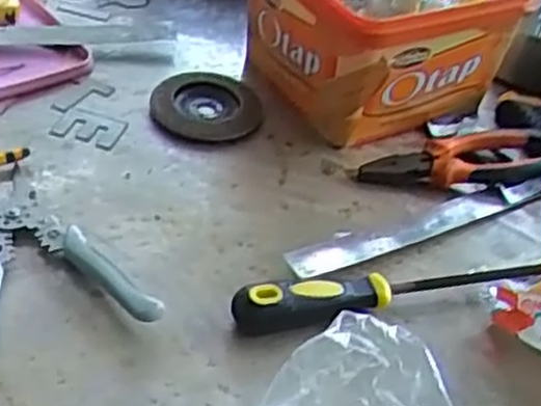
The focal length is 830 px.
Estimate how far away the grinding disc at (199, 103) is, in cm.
72.2
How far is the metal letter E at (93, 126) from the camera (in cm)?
69.3
